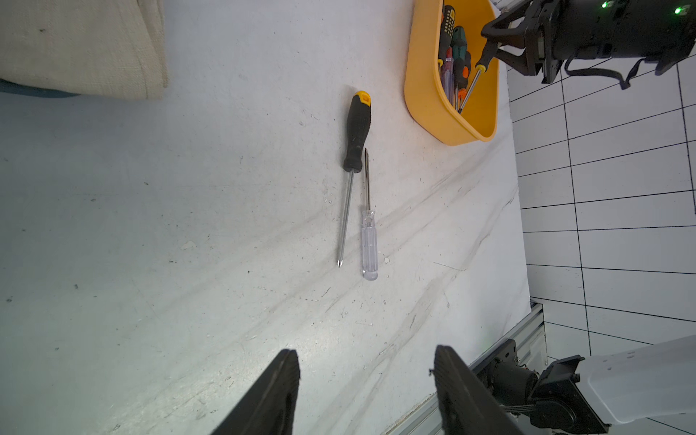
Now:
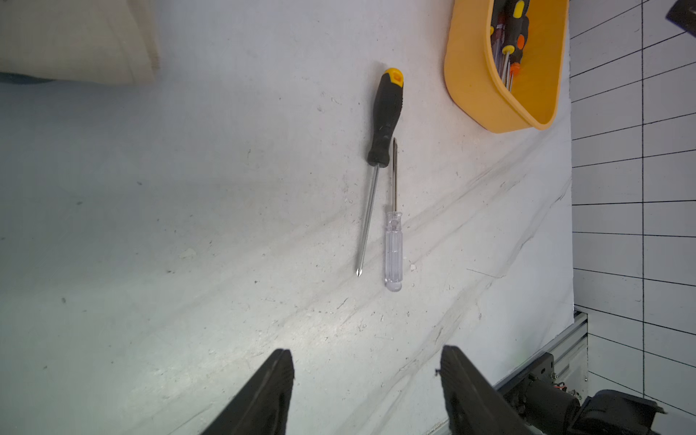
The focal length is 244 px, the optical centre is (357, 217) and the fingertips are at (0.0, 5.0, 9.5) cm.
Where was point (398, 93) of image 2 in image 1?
[367, 111]
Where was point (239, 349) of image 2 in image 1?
[234, 333]
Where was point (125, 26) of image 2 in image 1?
[147, 53]
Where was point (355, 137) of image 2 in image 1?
[332, 148]
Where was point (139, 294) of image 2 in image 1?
[144, 282]
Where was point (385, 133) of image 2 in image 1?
[357, 144]
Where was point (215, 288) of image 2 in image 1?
[212, 276]
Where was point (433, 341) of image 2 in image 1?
[408, 327]
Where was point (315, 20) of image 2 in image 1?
[295, 51]
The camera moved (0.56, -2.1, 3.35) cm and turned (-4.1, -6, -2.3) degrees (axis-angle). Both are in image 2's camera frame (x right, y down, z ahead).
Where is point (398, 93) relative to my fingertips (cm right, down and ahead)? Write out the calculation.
In image 1: (367, 111)
Lens distortion: small
With the camera's turn undone = (367, 111) rotated by (4.1, 6, 2.3) degrees = (398, 89)
Shift in y = 89 - 93 = -4 px, too small to triangulate
Depth by eye: about 22.1 cm
Right of the camera: about 3.7 cm
Down from the camera: about -10.5 cm
From the fingertips = (right, down, depth) - fingertips = (3.7, -10.5, 22.1) - (0.0, 5.0, 9.5) = (3.7, -15.5, 12.6) cm
Between the fingers? no
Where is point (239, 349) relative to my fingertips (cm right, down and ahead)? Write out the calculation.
In image 1: (234, 333)
Lens distortion: small
With the camera's turn undone = (234, 333) rotated by (4.1, 6, 2.3) degrees = (264, 304)
Shift in y = 304 - 349 = -45 px
Pixels from centre = 304 - 217 = 87 px
Depth = (focal length * move down - pixels from centre * move ahead) / shift = (244 * (-2.1) - 87 * 3.35) / (-45) = (-512.4 - 291.45) / (-45) = -803.85 / (-45) = 17.9 cm
Right of the camera: about -8.7 cm
Down from the camera: about 9.1 cm
From the fingertips = (right, down, depth) - fingertips = (-8.7, 9.1, 17.9) - (0.0, 5.0, 9.5) = (-8.7, 4.1, 8.4) cm
Between the fingers? no
